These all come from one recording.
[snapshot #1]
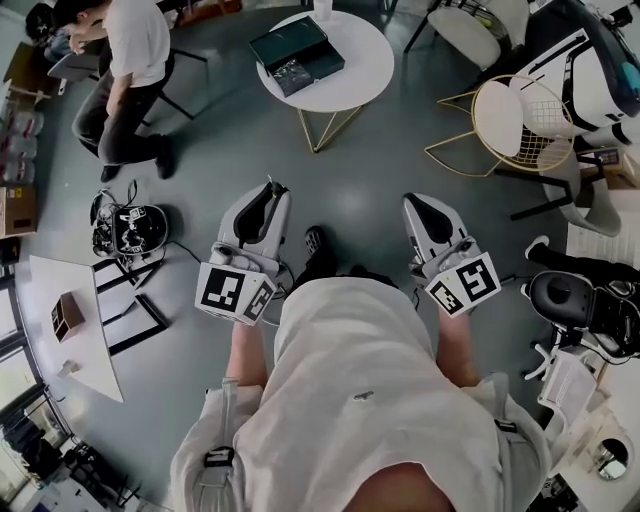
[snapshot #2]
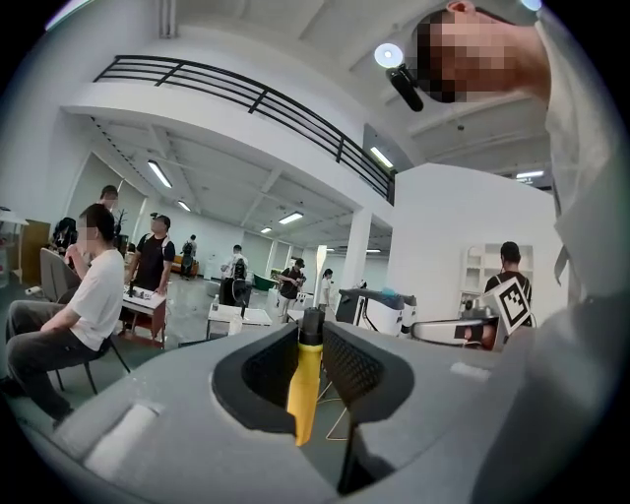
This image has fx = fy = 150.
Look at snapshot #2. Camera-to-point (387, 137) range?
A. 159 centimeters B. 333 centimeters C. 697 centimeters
B. 333 centimeters
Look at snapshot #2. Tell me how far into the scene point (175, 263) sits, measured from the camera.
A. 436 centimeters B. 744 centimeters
A. 436 centimeters
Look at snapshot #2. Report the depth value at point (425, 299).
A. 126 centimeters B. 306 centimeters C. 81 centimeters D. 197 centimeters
D. 197 centimeters
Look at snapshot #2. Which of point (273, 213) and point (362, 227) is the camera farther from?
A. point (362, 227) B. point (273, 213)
B. point (273, 213)
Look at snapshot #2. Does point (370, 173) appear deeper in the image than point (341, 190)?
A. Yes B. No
A. Yes
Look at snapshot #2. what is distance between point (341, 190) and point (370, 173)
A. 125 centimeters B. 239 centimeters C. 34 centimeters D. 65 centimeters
A. 125 centimeters
